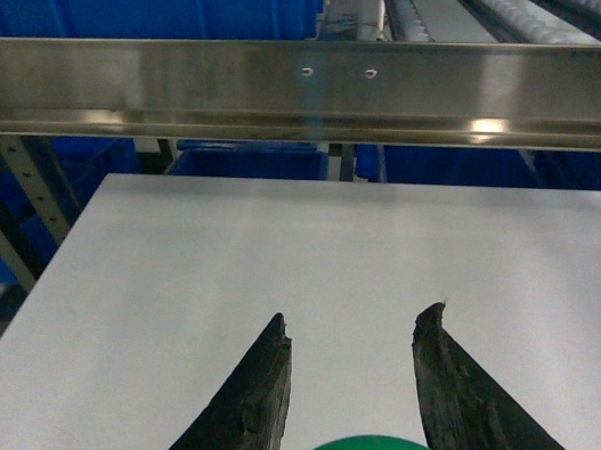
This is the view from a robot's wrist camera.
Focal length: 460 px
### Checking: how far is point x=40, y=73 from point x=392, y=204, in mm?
355 mm

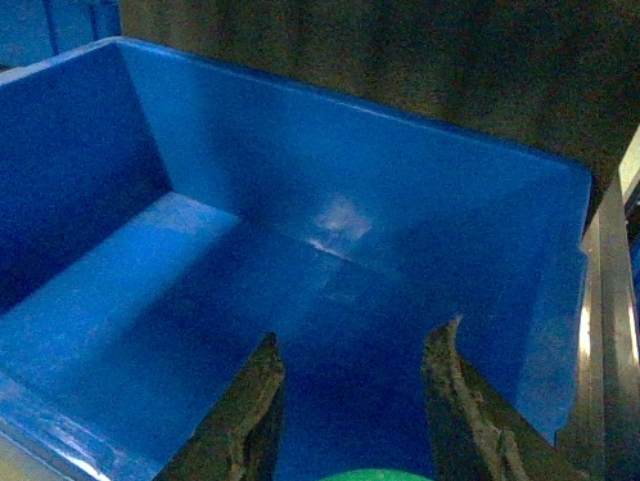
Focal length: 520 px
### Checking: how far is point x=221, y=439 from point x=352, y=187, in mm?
417 mm

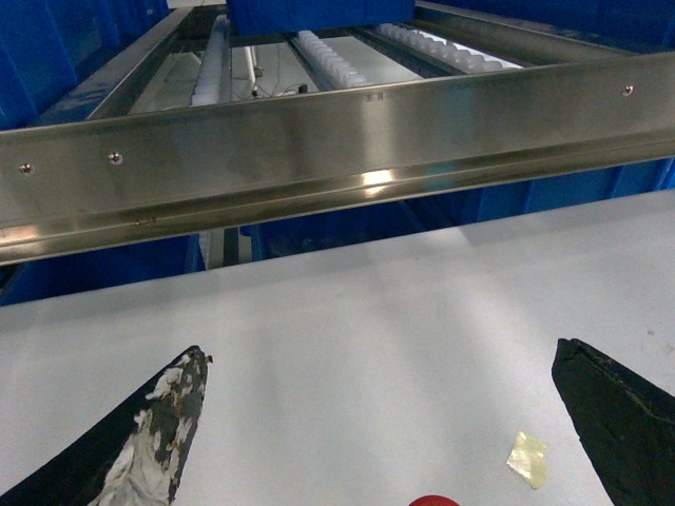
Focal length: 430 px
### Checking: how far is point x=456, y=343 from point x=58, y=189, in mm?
326 mm

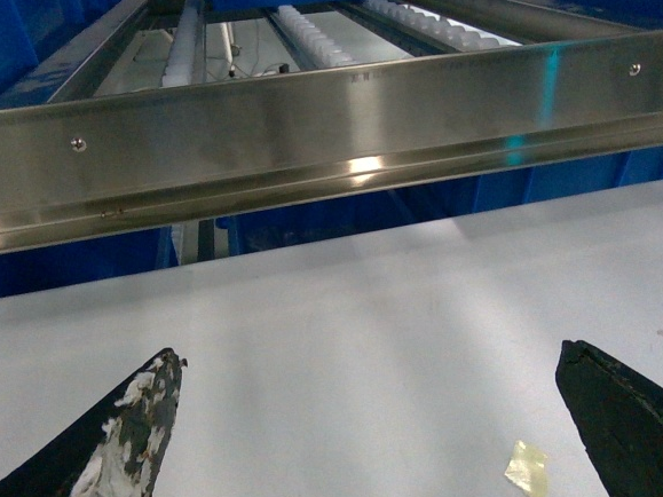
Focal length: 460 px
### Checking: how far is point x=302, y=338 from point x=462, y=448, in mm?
141 mm

